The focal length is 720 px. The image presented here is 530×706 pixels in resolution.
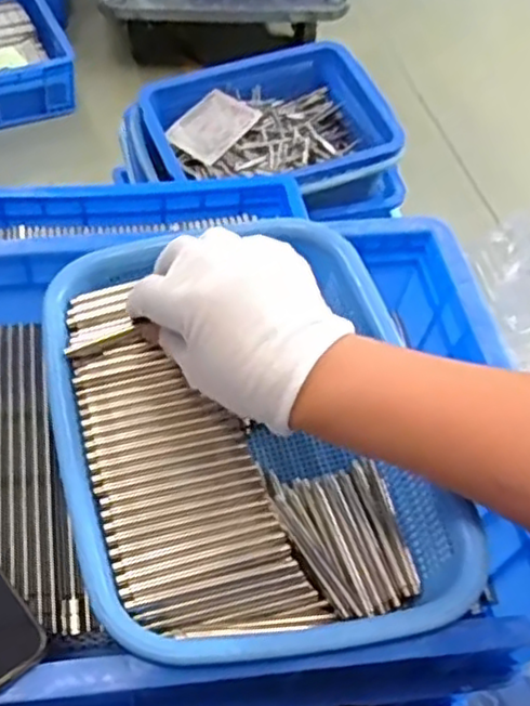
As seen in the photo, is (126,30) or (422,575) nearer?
(422,575)

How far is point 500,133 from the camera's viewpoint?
1.502 meters

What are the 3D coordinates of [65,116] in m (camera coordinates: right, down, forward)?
(-0.382, -0.440, 1.421)

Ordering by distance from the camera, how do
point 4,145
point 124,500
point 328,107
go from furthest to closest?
point 4,145 → point 328,107 → point 124,500

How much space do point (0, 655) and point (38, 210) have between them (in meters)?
0.615

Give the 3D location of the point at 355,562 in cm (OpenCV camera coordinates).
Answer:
(5.3, 12.3, 41.8)

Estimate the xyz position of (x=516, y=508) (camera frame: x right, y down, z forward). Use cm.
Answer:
(11.6, 7.4, 34.5)

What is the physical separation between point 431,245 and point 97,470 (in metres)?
0.293

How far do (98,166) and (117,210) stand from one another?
0.667m

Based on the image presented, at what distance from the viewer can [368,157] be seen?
3.293ft

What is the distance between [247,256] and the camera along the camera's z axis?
0.423 m

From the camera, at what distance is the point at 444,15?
167.9 centimetres

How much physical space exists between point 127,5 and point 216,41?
0.266m

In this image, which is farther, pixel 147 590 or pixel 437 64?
pixel 437 64

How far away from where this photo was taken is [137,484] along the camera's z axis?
0.397 m

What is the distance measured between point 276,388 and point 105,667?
0.164m

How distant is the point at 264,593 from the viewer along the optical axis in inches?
14.69

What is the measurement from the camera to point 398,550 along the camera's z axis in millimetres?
426

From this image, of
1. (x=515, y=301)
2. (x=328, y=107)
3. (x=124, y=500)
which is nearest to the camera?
(x=124, y=500)

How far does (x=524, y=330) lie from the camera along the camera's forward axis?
0.871 meters

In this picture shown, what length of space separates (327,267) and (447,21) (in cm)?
134.8

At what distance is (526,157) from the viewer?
4.816ft

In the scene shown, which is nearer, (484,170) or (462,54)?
(484,170)
